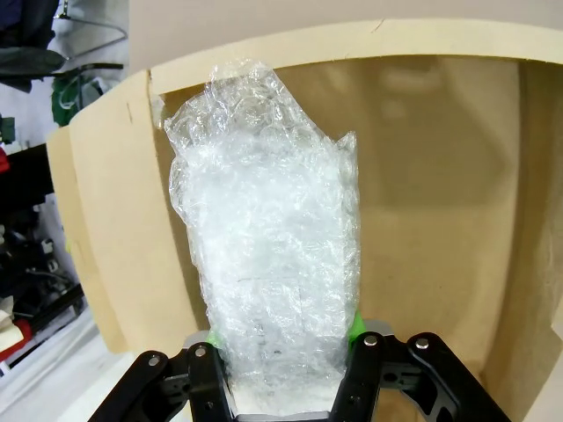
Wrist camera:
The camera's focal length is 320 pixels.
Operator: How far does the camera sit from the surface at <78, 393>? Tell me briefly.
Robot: Close to 36.9 in.
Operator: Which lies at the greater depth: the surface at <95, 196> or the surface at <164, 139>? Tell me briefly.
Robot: the surface at <95, 196>
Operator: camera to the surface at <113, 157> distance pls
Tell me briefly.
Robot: It's 6.1 in away.
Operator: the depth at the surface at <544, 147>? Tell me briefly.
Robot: About 5.0 in.
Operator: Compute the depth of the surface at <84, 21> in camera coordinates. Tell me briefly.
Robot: I'd estimate 47.0 in.
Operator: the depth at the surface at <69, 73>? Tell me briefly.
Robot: I'd say 44.6 in.
